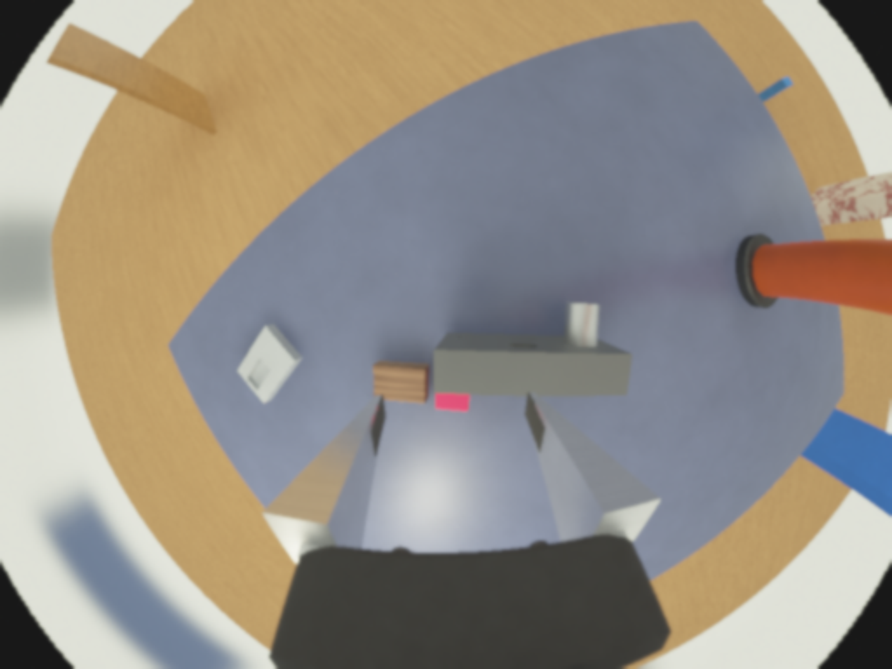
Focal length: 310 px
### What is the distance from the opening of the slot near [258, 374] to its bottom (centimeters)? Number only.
0.8

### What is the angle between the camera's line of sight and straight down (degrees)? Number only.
10

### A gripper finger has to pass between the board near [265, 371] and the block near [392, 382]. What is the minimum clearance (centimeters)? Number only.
9.0

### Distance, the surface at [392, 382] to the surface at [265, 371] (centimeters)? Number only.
15.9

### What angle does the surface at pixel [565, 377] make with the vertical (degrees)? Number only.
90

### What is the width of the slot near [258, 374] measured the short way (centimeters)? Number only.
2.0

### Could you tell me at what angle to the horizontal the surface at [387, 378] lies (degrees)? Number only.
0

